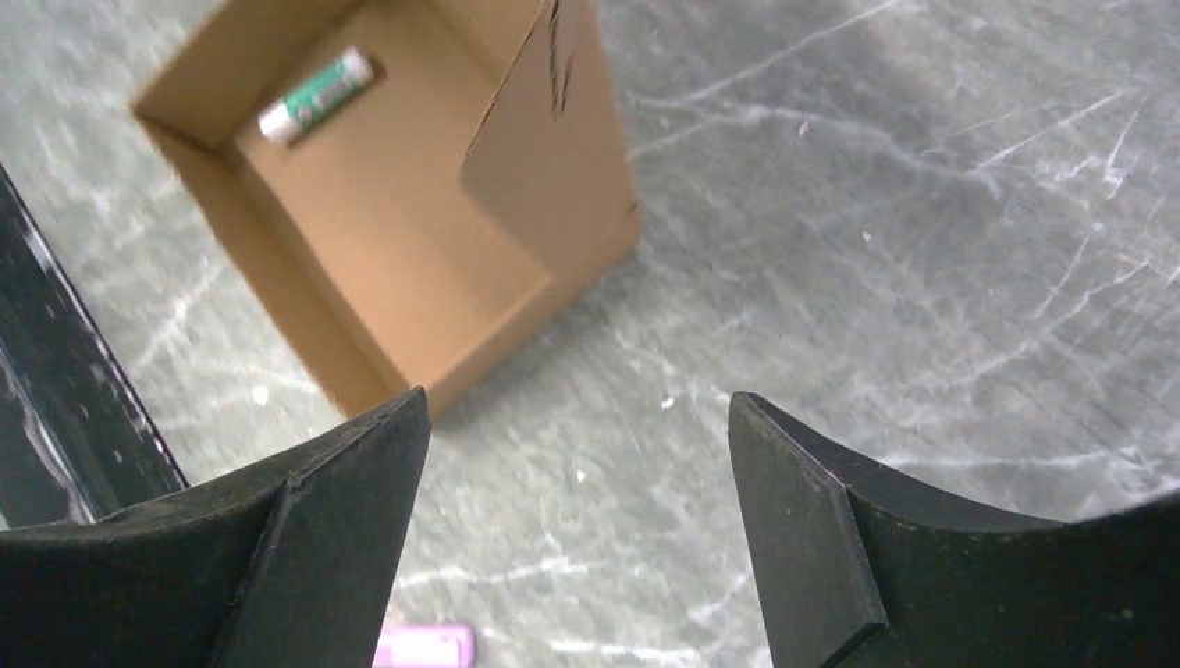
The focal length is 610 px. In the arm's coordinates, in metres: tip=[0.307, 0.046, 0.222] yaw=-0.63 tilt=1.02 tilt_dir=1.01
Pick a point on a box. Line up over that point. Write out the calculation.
Box: at (415, 230)
Spot straight below the gripper: (634, 413)
Error right in the picture ≈ -0.140 m
Error up in the picture ≈ 0.118 m
Picture right, in the arm's axes = (cos(yaw), sin(yaw)) = (cos(-0.63), sin(-0.63)) = (0.808, -0.589)
Picture up, in the arm's axes = (-sin(yaw), cos(yaw)) = (0.589, 0.808)
Move = error right × picture right + error up × picture up = -0.140 × (0.808, -0.589) + 0.118 × (0.589, 0.808) = (-0.044, 0.178) m
New position = tip + move = (0.307, 0.046) + (-0.044, 0.178) = (0.263, 0.224) m
Length of the move = √((-0.044)² + 0.178²) = 0.183 m
Lined up to begin with (within 0.02 m)? 0.183 ≥ 0.02, so no
